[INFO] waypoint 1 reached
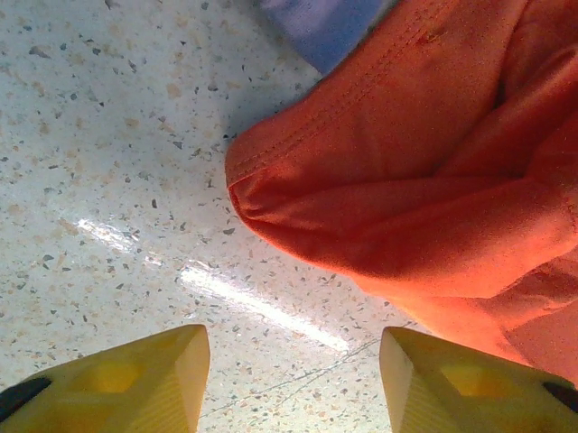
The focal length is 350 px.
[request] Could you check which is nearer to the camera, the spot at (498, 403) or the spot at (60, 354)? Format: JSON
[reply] {"value": "spot at (498, 403)"}
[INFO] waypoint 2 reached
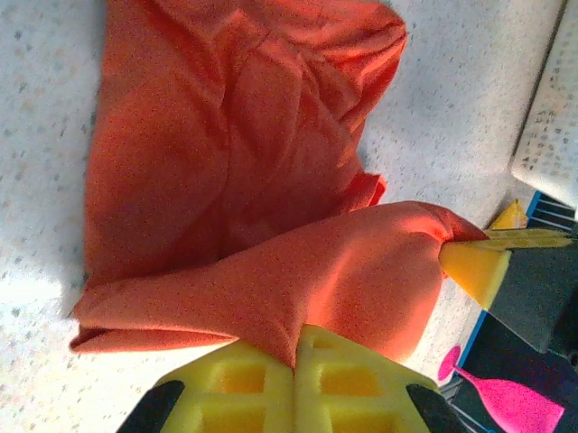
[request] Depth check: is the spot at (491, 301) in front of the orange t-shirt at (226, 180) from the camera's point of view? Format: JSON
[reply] {"value": true}
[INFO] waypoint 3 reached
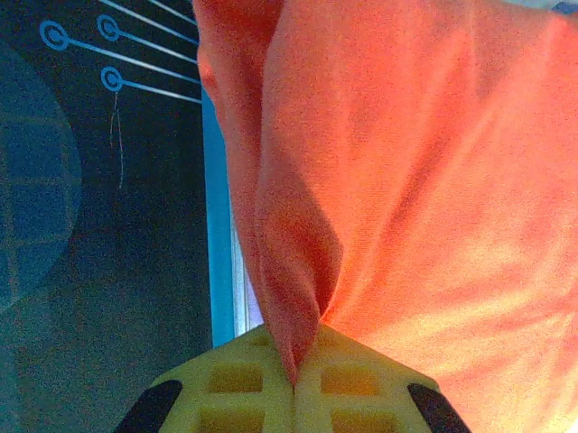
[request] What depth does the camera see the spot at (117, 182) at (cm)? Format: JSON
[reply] {"value_cm": 26.7}
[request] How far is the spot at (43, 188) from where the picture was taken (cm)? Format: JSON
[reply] {"value_cm": 22.1}
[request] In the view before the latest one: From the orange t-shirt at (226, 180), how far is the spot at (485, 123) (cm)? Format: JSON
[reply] {"value_cm": 35.6}
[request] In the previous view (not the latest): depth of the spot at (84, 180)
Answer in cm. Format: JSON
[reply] {"value_cm": 17.5}
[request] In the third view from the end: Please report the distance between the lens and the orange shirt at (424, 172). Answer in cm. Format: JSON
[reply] {"value_cm": 13.1}
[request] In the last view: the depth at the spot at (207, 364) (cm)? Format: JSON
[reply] {"value_cm": 6.9}
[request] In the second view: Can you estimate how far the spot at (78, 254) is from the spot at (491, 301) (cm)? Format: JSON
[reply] {"value_cm": 22.1}
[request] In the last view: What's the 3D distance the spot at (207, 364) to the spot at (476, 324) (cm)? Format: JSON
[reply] {"value_cm": 18.7}
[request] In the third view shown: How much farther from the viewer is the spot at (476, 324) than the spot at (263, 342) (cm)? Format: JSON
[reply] {"value_cm": 12.5}
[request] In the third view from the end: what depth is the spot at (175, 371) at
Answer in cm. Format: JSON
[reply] {"value_cm": 6.9}
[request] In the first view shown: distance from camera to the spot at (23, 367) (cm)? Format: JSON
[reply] {"value_cm": 14.1}
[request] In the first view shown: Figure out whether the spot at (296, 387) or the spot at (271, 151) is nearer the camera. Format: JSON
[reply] {"value": "spot at (271, 151)"}
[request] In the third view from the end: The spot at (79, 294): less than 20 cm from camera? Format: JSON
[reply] {"value": true}
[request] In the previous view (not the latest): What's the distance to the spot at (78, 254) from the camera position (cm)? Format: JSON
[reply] {"value_cm": 18.5}
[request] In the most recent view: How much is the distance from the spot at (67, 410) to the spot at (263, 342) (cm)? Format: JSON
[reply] {"value_cm": 24.0}
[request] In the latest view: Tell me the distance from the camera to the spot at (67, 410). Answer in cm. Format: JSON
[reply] {"value_cm": 23.8}
